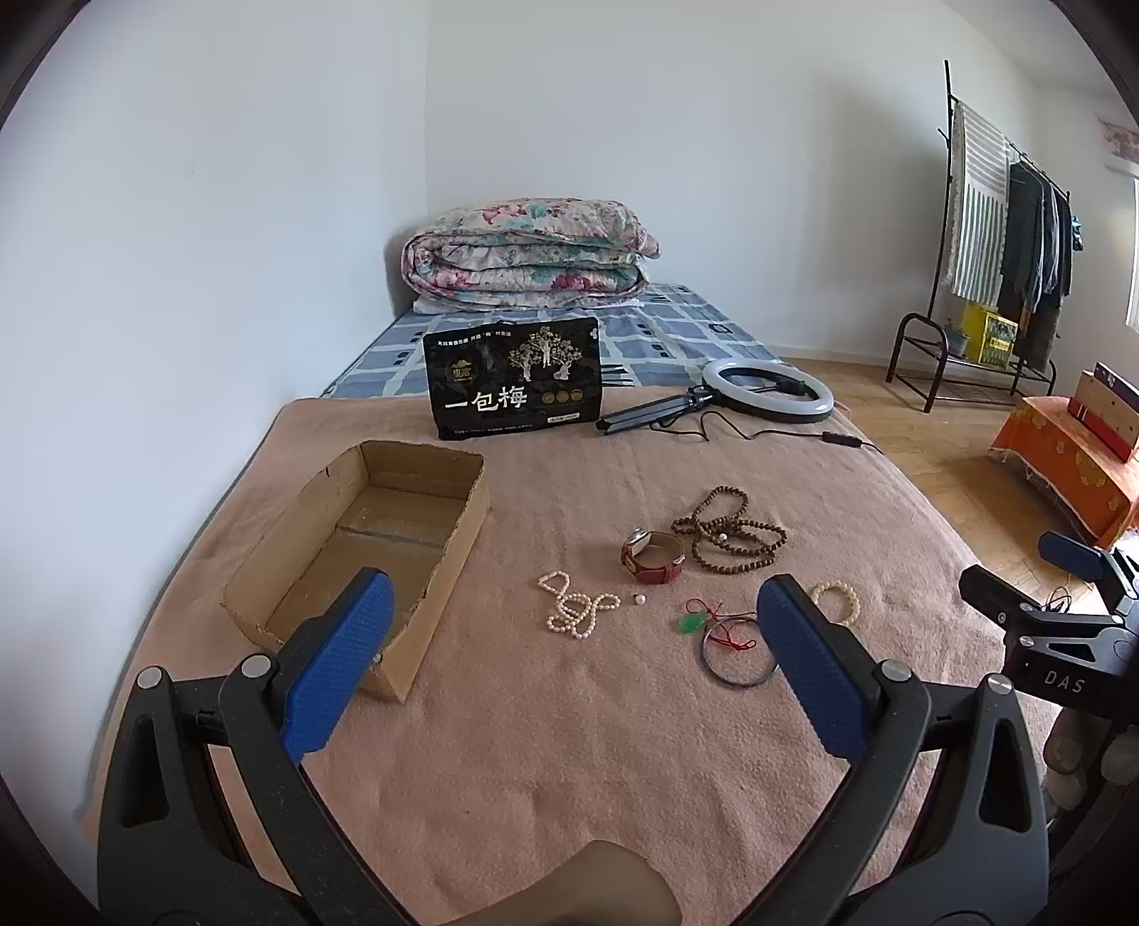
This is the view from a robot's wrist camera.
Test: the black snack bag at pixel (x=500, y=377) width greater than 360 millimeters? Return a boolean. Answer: false
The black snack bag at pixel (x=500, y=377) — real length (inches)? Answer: 9.2 inches
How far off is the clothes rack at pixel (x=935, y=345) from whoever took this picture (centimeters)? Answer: 152.0 centimeters
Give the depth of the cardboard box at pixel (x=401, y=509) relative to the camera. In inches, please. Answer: 17.8 inches
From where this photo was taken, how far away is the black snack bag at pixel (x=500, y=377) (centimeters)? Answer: 57.7 centimeters
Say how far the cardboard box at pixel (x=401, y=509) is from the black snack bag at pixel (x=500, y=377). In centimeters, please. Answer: 22.3 centimeters
